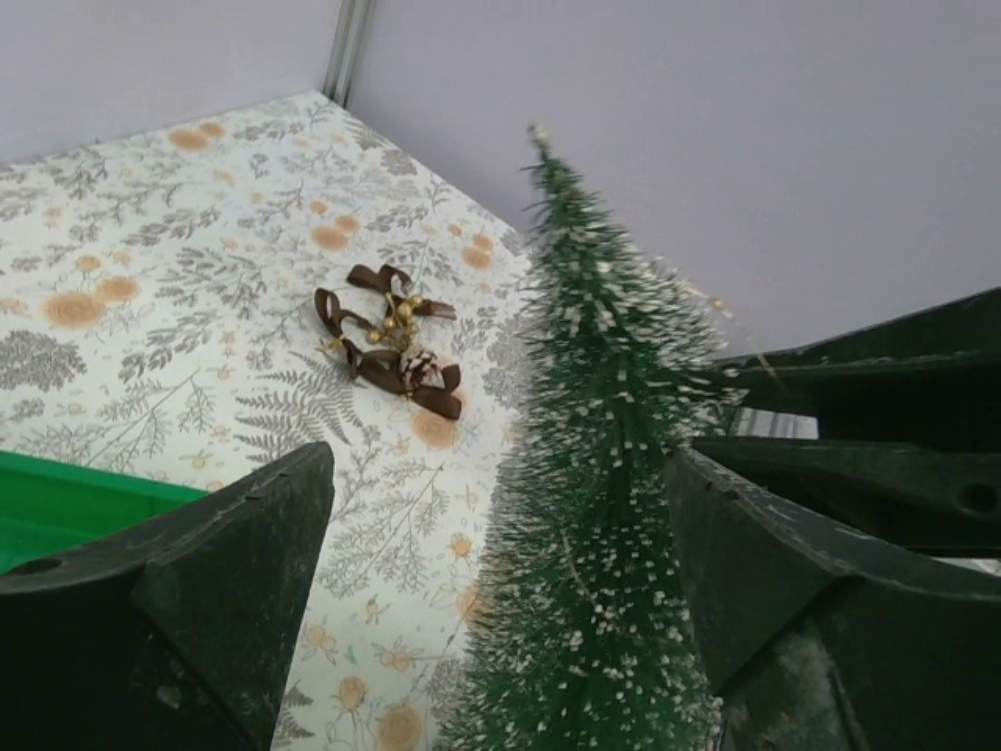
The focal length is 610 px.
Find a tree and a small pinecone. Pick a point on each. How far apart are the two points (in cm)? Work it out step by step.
Tree: at (582, 648), depth ~ 17.7 cm
Small pinecone: at (418, 363), depth ~ 56.3 cm
Difference in the image plane ~ 13.8 cm
Depth difference = 56.3 - 17.7 = 38.6 cm
Total distance = sqrt(difference in the image plane**2 + depth difference**2) = sqrt(13.8**2 + 38.6**2) = 41.0 cm
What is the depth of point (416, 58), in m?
0.828
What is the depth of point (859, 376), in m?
0.174
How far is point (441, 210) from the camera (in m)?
0.810
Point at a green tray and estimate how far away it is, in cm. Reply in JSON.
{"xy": [57, 507], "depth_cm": 37.2}
